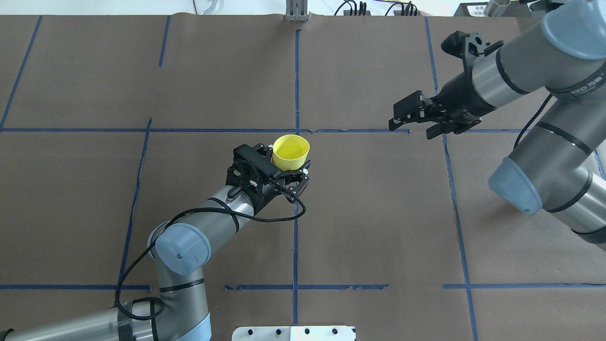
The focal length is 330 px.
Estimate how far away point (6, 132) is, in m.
0.891
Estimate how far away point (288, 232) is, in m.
0.800
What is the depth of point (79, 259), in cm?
76.8
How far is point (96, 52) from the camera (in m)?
0.981
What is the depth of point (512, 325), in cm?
73.3
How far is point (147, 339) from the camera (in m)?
0.529
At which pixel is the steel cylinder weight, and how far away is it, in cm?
(494, 8), 107.7 cm
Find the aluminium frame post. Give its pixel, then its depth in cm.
(296, 10), 99.2 cm
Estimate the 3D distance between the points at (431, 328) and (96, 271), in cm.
77.0
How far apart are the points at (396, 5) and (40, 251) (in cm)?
125.3
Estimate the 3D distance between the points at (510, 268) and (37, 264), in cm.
109.7
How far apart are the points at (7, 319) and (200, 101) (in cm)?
66.3
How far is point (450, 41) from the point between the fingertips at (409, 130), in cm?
17.7
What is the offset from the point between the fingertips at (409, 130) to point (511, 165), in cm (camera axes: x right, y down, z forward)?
7.9, 7.0, -18.8
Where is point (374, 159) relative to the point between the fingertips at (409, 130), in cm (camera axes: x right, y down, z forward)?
-2.2, 5.0, 22.4
